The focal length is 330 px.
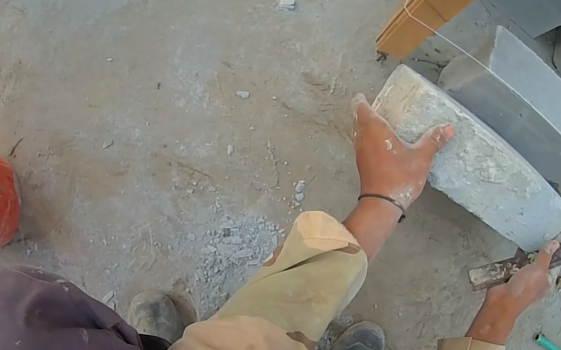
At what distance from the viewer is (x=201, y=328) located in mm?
235

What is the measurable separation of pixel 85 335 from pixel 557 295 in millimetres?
972

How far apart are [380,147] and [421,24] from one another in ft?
0.631

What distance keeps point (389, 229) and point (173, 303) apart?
0.403 m

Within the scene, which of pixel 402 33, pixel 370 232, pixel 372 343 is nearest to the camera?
pixel 370 232

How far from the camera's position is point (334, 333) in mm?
528

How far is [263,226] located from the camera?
1.720ft

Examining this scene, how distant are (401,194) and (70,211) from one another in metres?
0.542

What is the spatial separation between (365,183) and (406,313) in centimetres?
36.2

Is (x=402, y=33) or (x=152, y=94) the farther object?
(x=152, y=94)

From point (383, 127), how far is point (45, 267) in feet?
2.091

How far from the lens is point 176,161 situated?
51.8 cm

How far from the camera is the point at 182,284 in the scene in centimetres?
51.5

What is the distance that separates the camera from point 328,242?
0.272 meters

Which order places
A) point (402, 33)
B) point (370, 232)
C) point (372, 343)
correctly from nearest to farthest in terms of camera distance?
point (370, 232)
point (402, 33)
point (372, 343)

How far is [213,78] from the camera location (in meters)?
0.525

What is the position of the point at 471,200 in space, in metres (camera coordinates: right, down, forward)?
(0.247, 0.030, 0.367)

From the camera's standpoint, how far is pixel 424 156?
31.3 centimetres

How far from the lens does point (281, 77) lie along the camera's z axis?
20.91 inches

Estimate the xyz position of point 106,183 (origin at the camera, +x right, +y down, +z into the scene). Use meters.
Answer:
(-0.304, 0.010, 0.509)

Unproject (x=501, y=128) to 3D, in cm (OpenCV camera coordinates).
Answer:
(40.4, -9.3, 49.3)

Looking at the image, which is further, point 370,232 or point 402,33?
point 402,33

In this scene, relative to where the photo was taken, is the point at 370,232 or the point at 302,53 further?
the point at 302,53
